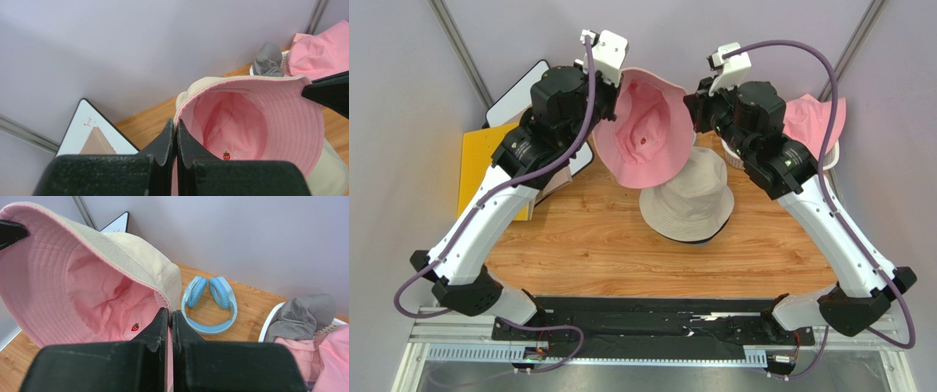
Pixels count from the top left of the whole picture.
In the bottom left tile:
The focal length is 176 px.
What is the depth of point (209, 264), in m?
0.695
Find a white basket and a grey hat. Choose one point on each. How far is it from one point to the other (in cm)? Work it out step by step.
White basket: pixel (267, 322), depth: about 50.7 cm
Grey hat: pixel (302, 316), depth: about 49.7 cm
Offset in the image plane: about 9.7 cm
Depth offset = 50.7 - 49.7 = 1.0 cm
Straight-line distance = sqrt(offset in the image plane^2 + depth offset^2) = sqrt(9.7^2 + 1.0^2) = 9.8 cm
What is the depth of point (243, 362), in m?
0.032
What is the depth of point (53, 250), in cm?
18.1
